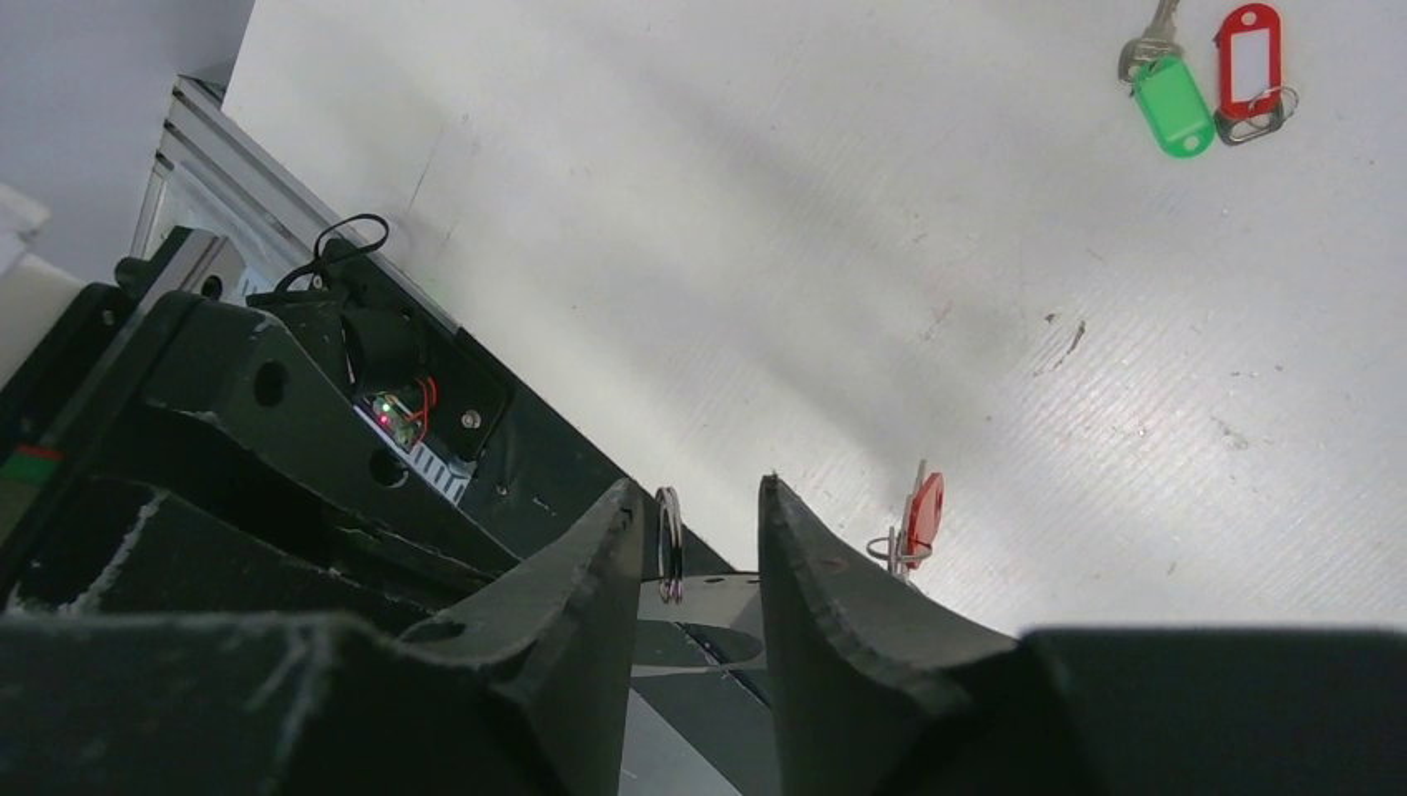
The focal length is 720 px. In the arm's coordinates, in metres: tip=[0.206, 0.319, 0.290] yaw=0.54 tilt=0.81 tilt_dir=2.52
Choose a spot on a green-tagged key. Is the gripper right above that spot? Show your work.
Green-tagged key: pixel (1165, 87)
Where the gripper would land: (894, 365)
Gap right in the picture ≈ 0.119 m
Gap up in the picture ≈ 0.135 m
Picture right, in the arm's axes = (cos(yaw), sin(yaw)) = (cos(0.54), sin(0.54)) = (0.858, 0.514)
Picture up, in the arm's axes = (-sin(yaw), cos(yaw)) = (-0.514, 0.858)
Move = gap right * picture right + gap up * picture up = 0.119 * (0.858, 0.514) + 0.135 * (-0.514, 0.858) = (0.033, 0.177) m
Target = tip + move = (0.206, 0.319) + (0.033, 0.177) = (0.239, 0.496) m
Length of the move = sqrt(0.033^2 + 0.177^2) = 0.180 m
Lined up (within 0.02 m)? 0.180 >= 0.02, so no
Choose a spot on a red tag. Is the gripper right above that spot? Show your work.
Red tag: pixel (1248, 37)
Where the gripper would land: (894, 365)
Gap right in the picture ≈ 0.148 m
Gap up in the picture ≈ 0.152 m
Picture right, in the arm's axes = (cos(yaw), sin(yaw)) = (cos(0.54), sin(0.54)) = (0.858, 0.514)
Picture up, in the arm's axes = (-sin(yaw), cos(yaw)) = (-0.514, 0.858)
Move = gap right * picture right + gap up * picture up = 0.148 * (0.858, 0.514) + 0.152 * (-0.514, 0.858) = (0.049, 0.206) m
Target = tip + move = (0.206, 0.319) + (0.049, 0.206) = (0.255, 0.525) m
Length of the move = sqrt(0.049^2 + 0.206^2) = 0.212 m
Lined up (within 0.02 m)? 0.212 >= 0.02, so no
